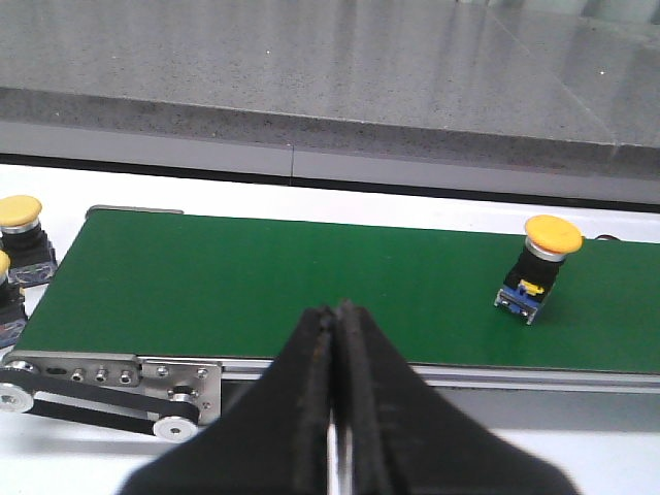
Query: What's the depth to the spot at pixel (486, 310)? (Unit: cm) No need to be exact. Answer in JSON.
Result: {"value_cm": 38}
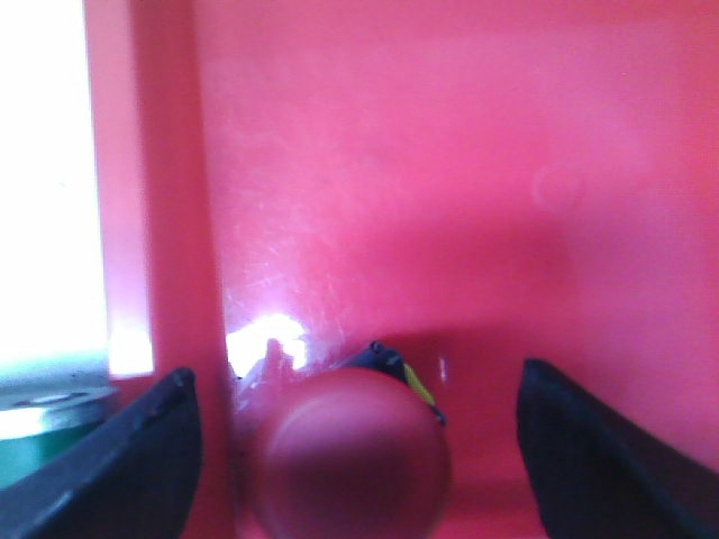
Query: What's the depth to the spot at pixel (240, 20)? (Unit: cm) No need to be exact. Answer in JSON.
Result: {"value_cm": 19}
